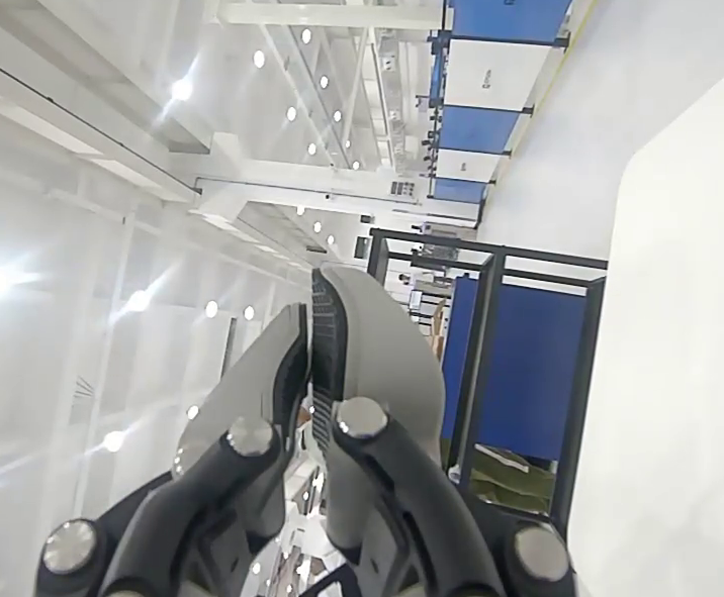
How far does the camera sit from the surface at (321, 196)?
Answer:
204.8 in, roughly.
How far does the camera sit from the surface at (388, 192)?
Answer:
205.7 in, roughly.
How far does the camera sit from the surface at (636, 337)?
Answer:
24.6 in, roughly.
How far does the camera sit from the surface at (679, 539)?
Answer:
17.6 in, roughly.
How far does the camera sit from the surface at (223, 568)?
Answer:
3.1 in, roughly.
